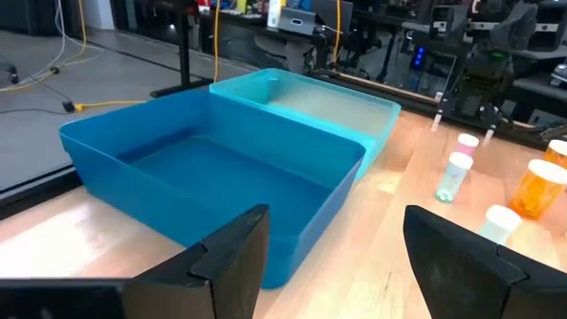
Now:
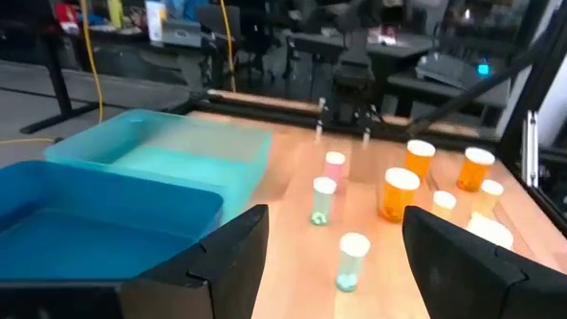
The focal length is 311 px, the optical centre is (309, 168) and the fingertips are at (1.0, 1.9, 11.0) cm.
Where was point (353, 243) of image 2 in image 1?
[503, 215]
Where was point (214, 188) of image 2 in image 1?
[357, 140]
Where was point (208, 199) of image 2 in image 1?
[350, 149]
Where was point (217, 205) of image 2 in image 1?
[357, 156]
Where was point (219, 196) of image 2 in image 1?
[362, 148]
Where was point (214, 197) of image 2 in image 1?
[356, 148]
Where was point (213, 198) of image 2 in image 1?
[355, 149]
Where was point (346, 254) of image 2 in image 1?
[493, 224]
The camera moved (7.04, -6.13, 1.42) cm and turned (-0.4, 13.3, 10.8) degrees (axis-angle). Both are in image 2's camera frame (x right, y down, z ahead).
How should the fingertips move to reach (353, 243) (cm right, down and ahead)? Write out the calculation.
Same point in image 1: (503, 215)
Lens distortion: small
With the camera's turn undone = (503, 215) rotated by (0.4, -13.3, -10.8) degrees = (419, 181)
Shift in x = 419 - 353 = 66 px
Pixels from centre = 419 - 309 = 110 px
Depth = (focal length * move right - pixels from centre * move ahead) / shift = (311 * 7.04 - 110 * 1.42) / 66 = (2189.44 - 156.2) / 66 = 2033.24 / 66 = 30.8 cm
Right of the camera = (x - centre x) * depth / focal length = (353 - 309) * 30.8 / 311 = 4.4 cm
Down from the camera = (y - centre y) * depth / focal length = (243 - 168) * 30.8 / 311 = 7.4 cm
Offset = (right, down, depth) - fingertips = (4.4, 7.4, 30.8) - (1.0, 1.9, 11.0) = (3.4, 5.5, 19.8) cm
Would closing now pinch that exact spot? no
